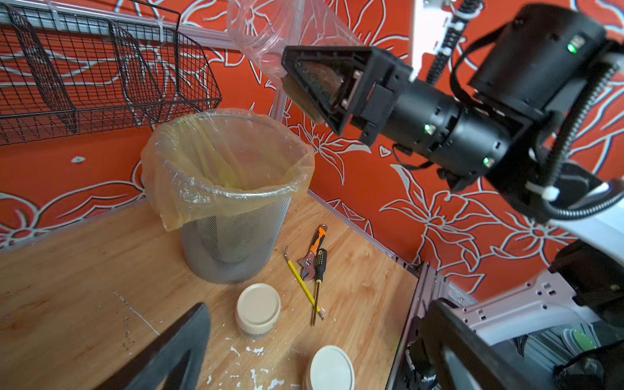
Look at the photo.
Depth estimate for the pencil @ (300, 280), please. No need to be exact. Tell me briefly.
Measured from the camera, the pencil @ (300, 280) is 22 in away.

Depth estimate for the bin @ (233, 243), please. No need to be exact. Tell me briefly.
Measured from the camera, the bin @ (233, 243) is 17 in away.

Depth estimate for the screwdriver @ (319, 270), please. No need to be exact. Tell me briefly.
Measured from the camera, the screwdriver @ (319, 270) is 23 in away.

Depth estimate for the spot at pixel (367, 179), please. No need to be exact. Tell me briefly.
Measured from the camera, the spot at pixel (367, 179) is 31 in away.

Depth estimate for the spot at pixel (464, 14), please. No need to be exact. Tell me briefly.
Measured from the camera, the spot at pixel (464, 14) is 7 in away.

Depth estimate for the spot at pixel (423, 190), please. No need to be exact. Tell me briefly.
Measured from the camera, the spot at pixel (423, 190) is 27 in away.

